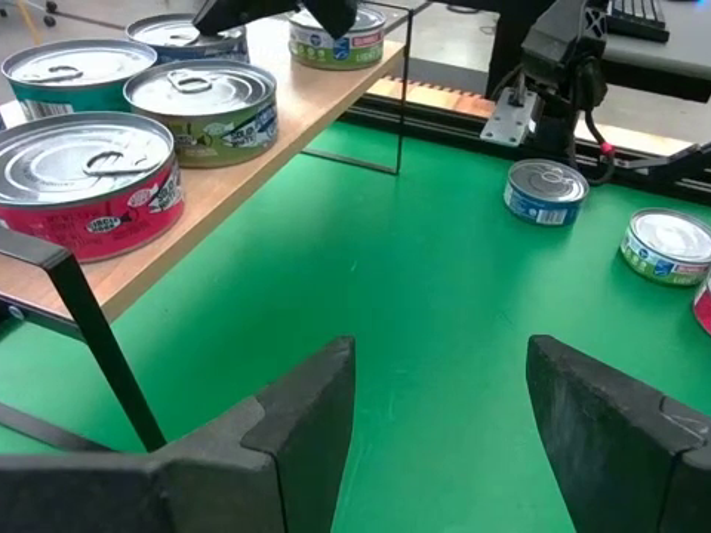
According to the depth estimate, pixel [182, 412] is 33.3 centimetres from the camera.
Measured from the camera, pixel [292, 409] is 7.0 centimetres away.
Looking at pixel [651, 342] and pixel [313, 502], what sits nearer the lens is pixel [313, 502].
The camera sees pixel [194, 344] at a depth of 37.7 centimetres.
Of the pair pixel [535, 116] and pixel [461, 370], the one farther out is pixel [535, 116].
